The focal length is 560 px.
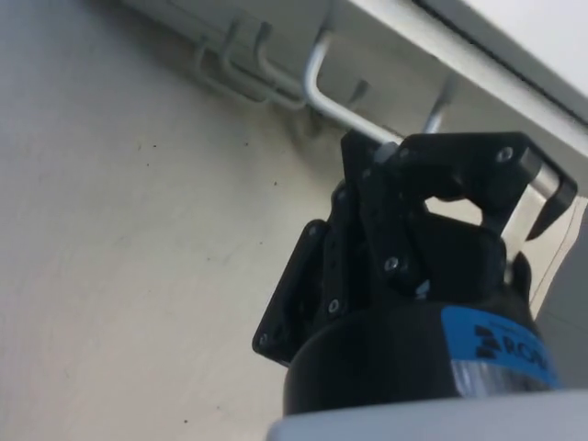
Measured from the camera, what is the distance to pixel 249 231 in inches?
21.26

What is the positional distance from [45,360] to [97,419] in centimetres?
7.7

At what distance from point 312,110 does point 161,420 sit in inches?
13.18

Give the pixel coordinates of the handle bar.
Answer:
(335,108)

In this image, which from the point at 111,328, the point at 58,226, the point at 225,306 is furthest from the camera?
the point at 225,306

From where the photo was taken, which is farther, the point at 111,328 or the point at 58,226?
the point at 111,328

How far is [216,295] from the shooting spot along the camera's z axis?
54.3cm

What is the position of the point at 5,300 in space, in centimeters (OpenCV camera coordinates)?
(-24.5, 6.0, 47.7)

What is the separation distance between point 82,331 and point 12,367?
0.210 feet

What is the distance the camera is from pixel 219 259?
0.535m

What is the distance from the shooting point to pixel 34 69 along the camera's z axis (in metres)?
0.447

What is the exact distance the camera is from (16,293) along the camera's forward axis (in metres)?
0.479

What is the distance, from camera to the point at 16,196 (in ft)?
1.517

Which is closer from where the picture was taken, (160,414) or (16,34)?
(16,34)

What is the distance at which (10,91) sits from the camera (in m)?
0.444

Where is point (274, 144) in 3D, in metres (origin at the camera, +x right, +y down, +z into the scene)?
(-0.020, -0.081, 0.528)

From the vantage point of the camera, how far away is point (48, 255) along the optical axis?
481 mm
